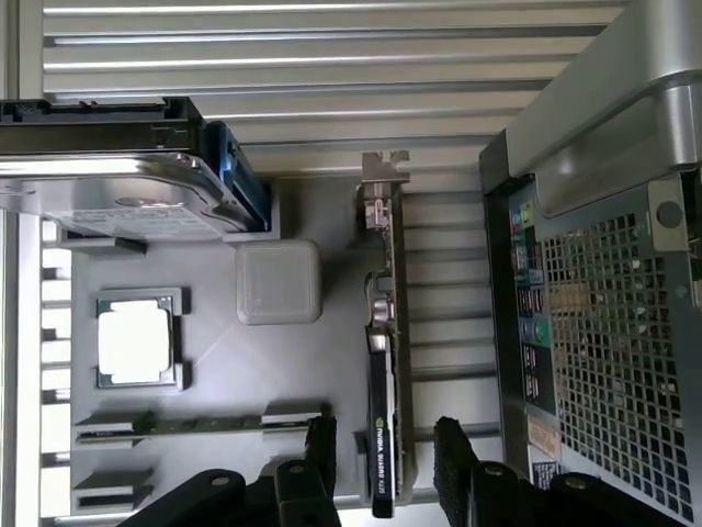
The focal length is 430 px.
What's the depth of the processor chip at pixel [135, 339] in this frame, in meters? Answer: It's about 0.263 m away.
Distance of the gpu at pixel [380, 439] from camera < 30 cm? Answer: yes
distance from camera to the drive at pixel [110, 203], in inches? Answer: Roughly 6.9 in.
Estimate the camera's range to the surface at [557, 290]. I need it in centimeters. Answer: Close to 22.8 cm.
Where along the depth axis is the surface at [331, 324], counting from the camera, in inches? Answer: Somewhere near 11.2 in.
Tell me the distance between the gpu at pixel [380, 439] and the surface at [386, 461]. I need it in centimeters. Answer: 1.1 cm
